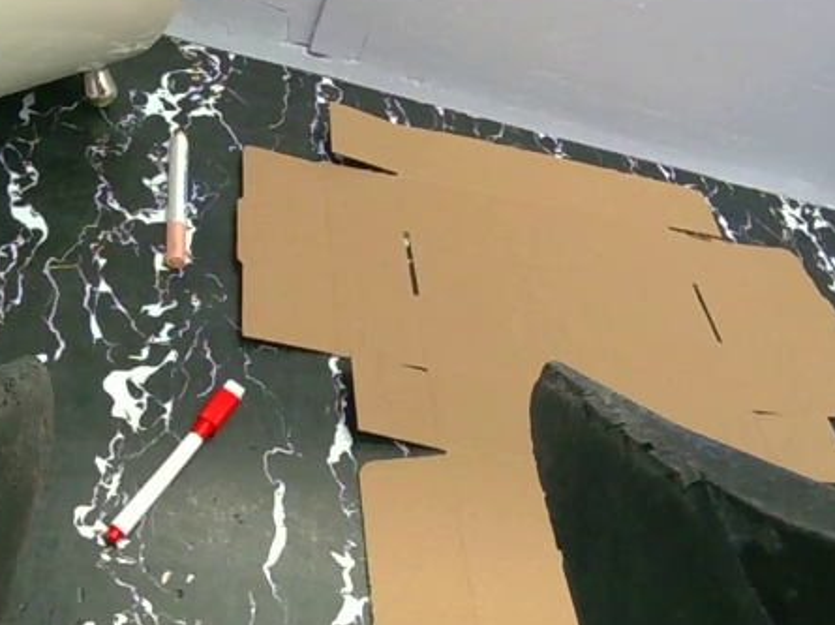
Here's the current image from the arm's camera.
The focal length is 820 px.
| axial distance tip to the red-and-white marker pen at column 220, row 404 | 0.153 m |
| hand lateral shift for the red-and-white marker pen at column 220, row 404 | 0.043 m left |
